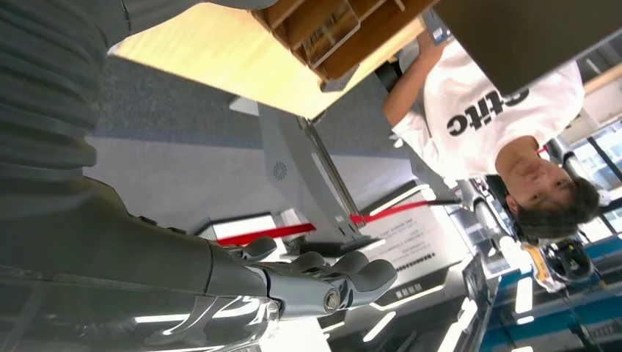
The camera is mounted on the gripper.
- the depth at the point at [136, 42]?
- 354 mm.
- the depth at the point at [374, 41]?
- 319 mm.
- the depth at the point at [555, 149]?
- 2047 mm.
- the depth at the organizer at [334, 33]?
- 283 mm.
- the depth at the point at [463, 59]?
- 930 mm.
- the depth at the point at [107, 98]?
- 1491 mm.
